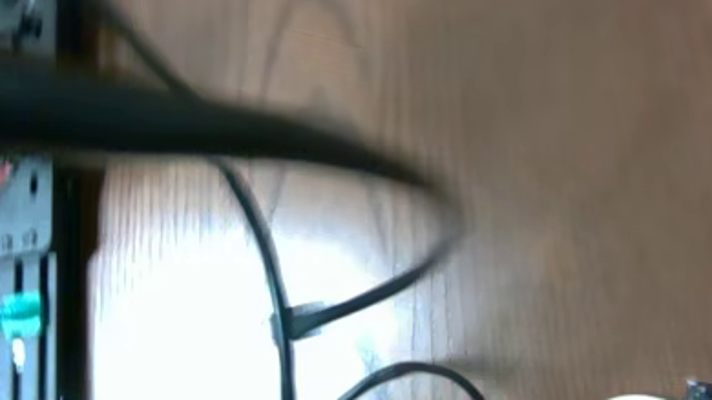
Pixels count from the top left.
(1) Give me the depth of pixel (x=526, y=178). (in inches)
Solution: 12.2 in from the camera.
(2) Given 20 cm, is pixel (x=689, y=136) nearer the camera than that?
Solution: No.
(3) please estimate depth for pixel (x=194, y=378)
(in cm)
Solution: That's 34.0 cm.
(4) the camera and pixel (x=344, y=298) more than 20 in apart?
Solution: No.
